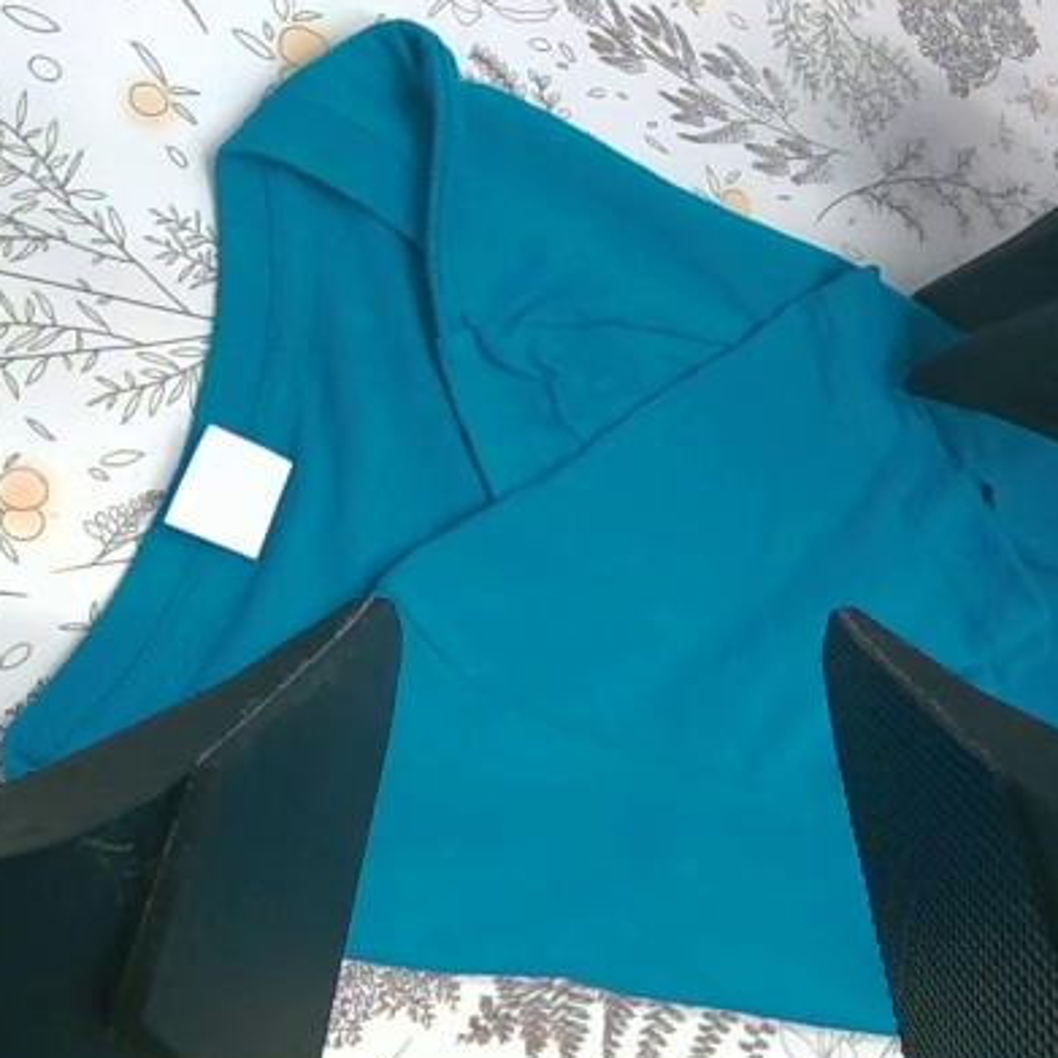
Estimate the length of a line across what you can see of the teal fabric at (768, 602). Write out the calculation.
True size ≈ 23.6 cm
Endpoints: (571, 975), (922, 313)
Apparent size = √((922 - 571)² + (975 - 313)²) = 749 px
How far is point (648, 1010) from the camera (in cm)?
31.5
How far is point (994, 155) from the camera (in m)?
0.402
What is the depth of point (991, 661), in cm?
36.2
